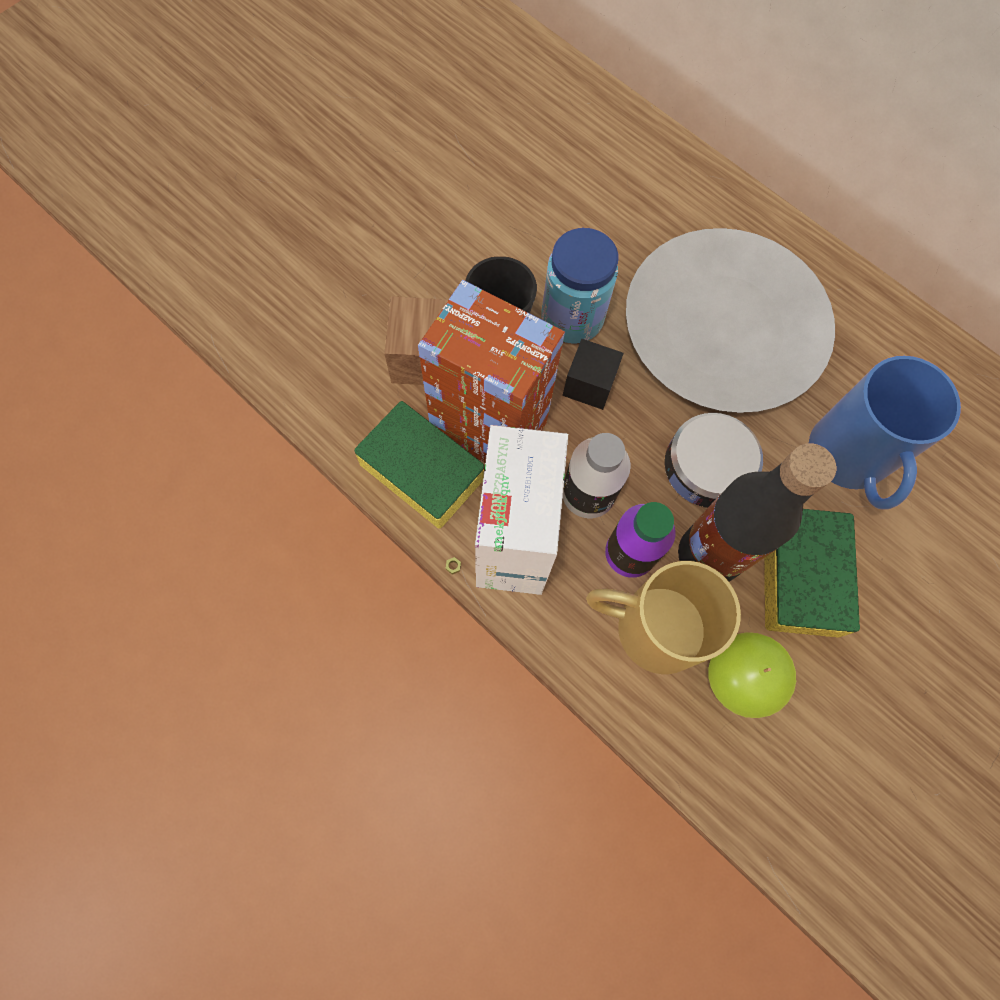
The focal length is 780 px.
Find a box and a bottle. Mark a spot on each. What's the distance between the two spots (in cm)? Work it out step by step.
Box: pixel (520, 509), depth ≈ 56.6 cm
Bottle: pixel (640, 539), depth ≈ 62.5 cm
Gap in the image plane ≈ 10.1 cm
Depth gap = 62.5 - 56.6 = 5.9 cm
Distance = sqrt(gap in the image plane^2 + depth gap^2) = sqrt(10.1^2 + 5.9^2) = 11.7 cm
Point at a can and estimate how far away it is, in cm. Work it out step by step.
Location: (710, 456)
Edge pixels: (670, 482), (749, 429)
Size in the image = sqrt((749 - 670)^2 + (482 - 429)^2) = 95 px
Physical size ≈ 8.8 cm
Depth = focal length * physical size / size in the image = 780 * 8.8 / 95 = 72.3 cm
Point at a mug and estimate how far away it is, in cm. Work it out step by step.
Location: (901, 409)
Edge pixels: (844, 486), (928, 362)
Size in the image = sqrt((928 - 844)^2 + (486 - 362)^2) = 150 px
Physical size ≈ 13.1 cm
Depth = focal length * physical size / size in the image = 780 * 13.1 / 150 = 68.1 cm
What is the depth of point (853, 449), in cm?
68.0
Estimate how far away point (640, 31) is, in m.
0.963
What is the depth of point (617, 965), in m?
1.376
